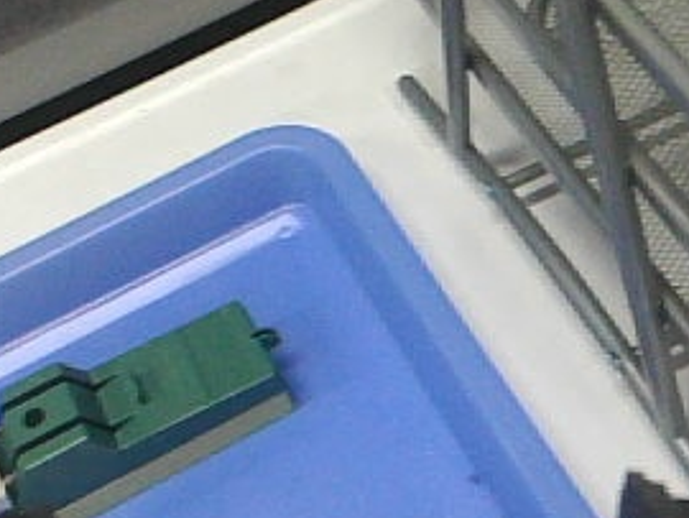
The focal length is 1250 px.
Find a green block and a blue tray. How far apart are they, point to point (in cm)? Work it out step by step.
Green block: pixel (85, 440), depth ≈ 45.9 cm
Blue tray: pixel (409, 511), depth ≈ 46.5 cm
Difference in the image plane ≈ 12.2 cm
Depth difference = 46.5 - 45.9 = 0.6 cm
Total distance = √(difference in the image plane² + depth difference²) = √(12.2² + 0.6²) = 12.2 cm
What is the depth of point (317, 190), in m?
0.542
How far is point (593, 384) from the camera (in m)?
0.485
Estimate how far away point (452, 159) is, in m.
0.563
